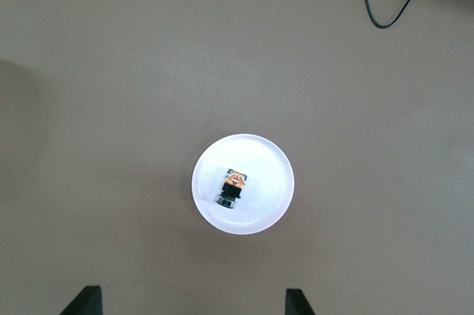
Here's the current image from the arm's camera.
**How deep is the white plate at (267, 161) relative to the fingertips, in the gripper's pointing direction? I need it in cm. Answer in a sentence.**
The remaining forward travel before the fingers are even with the white plate at (267, 161) is 41.2 cm.

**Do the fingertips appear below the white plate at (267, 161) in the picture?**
Yes.

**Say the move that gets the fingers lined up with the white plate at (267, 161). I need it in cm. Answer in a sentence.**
The gripper is lined up with the white plate at (267, 161) once it moves 10.6 cm to the right and 4.9 cm up.

